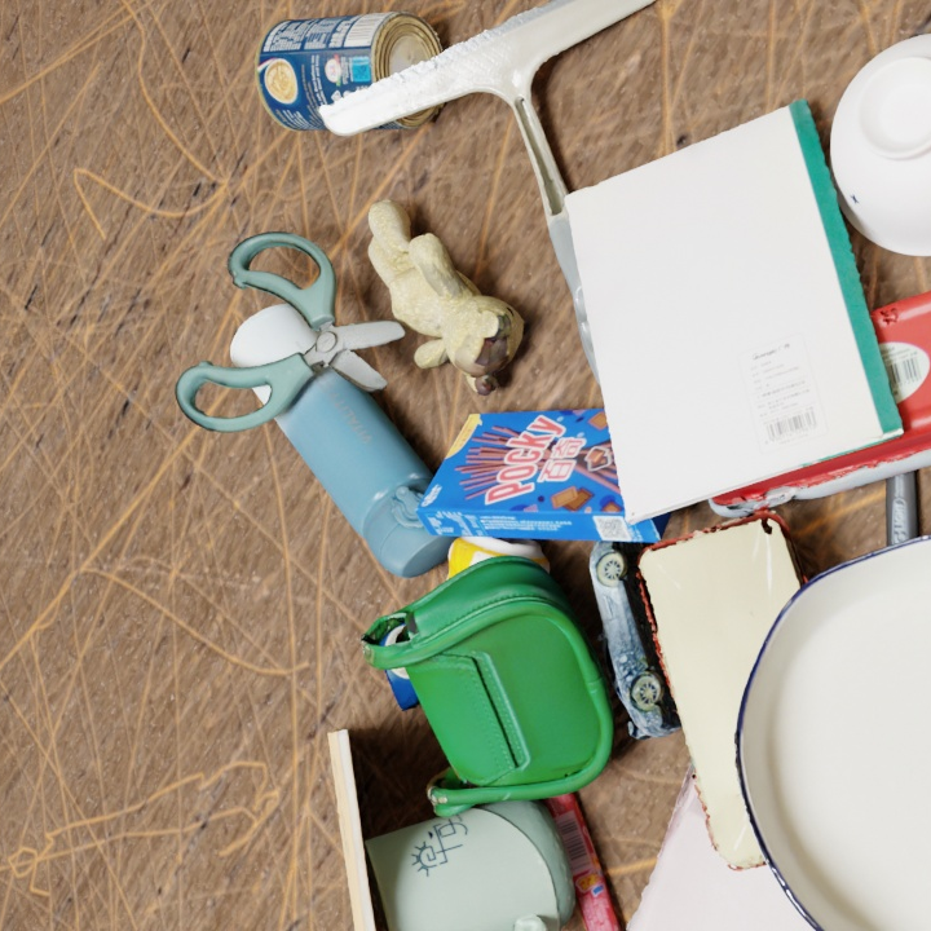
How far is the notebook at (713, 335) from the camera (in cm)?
63.7
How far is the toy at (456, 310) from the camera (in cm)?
77.2
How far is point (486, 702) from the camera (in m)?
0.634
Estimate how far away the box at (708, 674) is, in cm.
60.6
